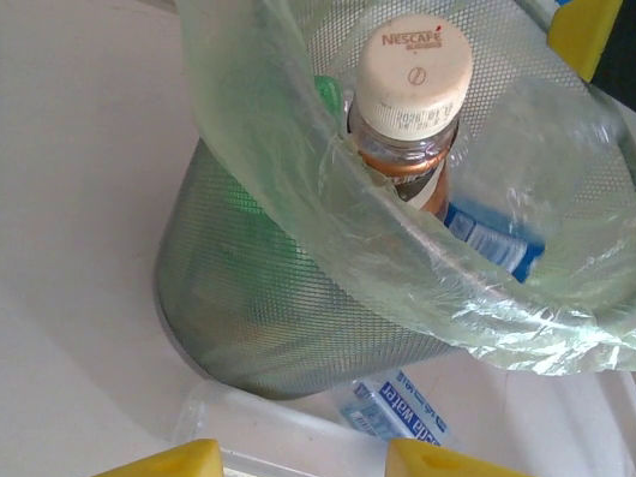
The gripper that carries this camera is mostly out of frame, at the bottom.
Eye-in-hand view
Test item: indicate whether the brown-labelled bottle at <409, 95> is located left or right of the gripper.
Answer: right
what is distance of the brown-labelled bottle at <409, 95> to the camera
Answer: approximately 5 inches
